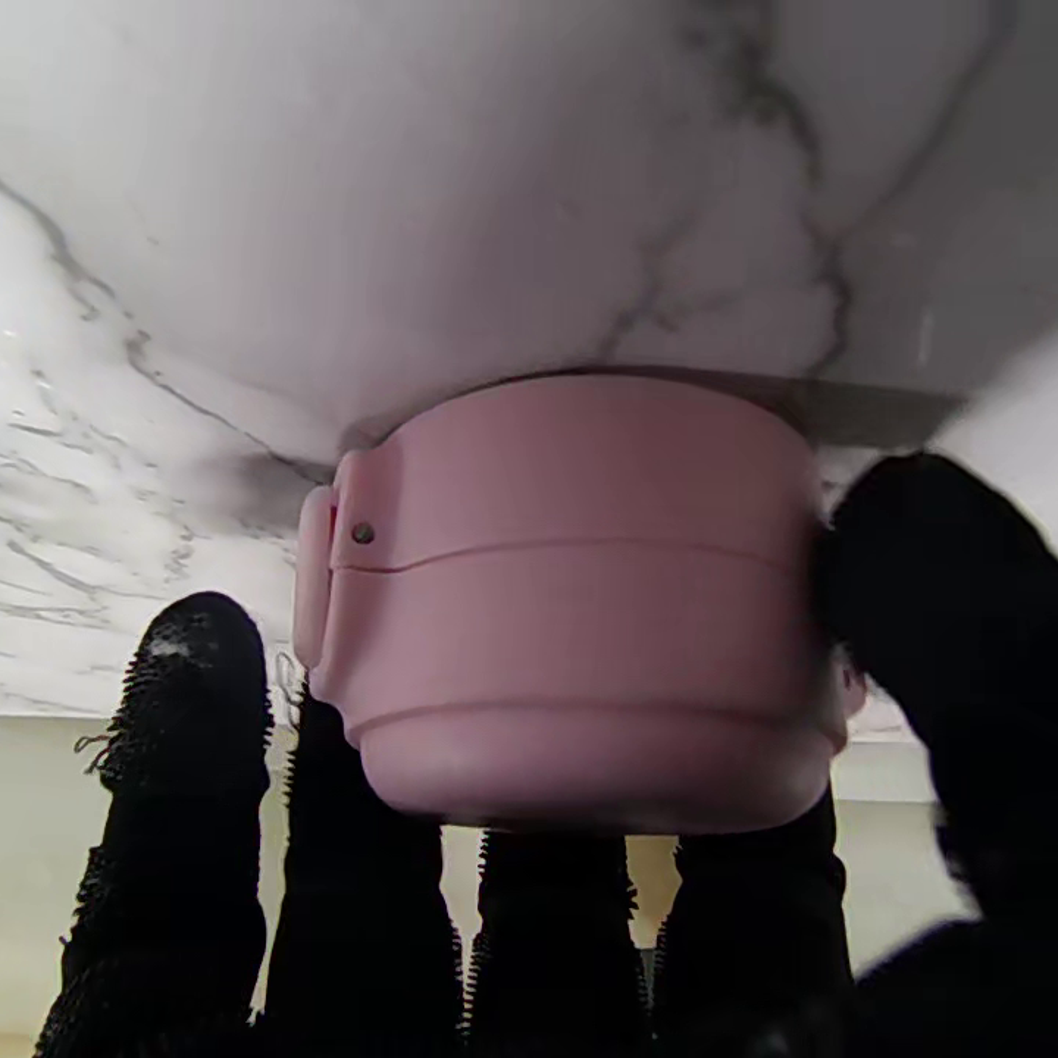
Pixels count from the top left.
Operator: Any idea how wide the pink lid at (x=569, y=587) is? I need it in cm. Tell me briefly.
Robot: Looks like 6cm.
Operator: Estimate depth: the pink lid at (x=569, y=587). I need it in cm. Tell me briefly.
Robot: Around 8cm.
